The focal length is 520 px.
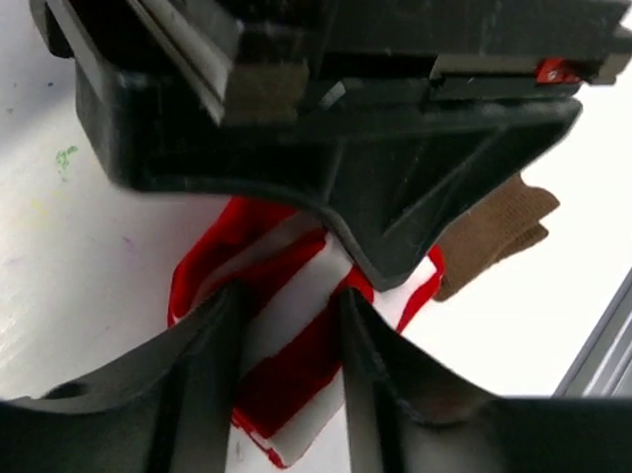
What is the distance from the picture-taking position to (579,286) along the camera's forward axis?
0.855ft

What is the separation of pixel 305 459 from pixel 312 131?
0.145 meters

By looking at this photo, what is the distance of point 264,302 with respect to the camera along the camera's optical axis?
143 millimetres

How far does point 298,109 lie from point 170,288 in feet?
0.345

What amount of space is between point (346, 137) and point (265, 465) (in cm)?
13.7

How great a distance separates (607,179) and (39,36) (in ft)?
0.874

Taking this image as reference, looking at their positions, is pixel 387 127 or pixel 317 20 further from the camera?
pixel 387 127

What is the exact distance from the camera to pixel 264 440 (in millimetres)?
136

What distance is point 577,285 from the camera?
0.851 feet

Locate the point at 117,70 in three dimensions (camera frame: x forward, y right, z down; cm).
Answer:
(5.6, -2.2, -1.8)

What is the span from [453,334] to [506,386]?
42mm

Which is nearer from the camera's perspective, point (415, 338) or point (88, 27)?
point (88, 27)

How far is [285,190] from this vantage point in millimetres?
86

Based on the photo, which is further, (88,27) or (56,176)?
(56,176)

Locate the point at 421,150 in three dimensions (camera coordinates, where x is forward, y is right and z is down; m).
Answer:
(0.109, 0.022, -0.018)

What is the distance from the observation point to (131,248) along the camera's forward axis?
0.155 m

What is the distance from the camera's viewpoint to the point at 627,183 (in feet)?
0.923

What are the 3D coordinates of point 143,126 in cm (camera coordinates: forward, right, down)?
(5.9, -2.0, -1.3)

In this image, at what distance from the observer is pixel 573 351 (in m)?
0.257

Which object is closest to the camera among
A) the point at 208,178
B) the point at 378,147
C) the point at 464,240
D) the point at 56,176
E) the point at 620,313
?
the point at 208,178

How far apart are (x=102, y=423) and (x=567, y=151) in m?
0.259

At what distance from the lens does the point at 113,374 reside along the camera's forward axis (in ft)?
0.272

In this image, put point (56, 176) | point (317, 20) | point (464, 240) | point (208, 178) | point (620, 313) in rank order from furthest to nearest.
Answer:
point (620, 313)
point (464, 240)
point (56, 176)
point (208, 178)
point (317, 20)
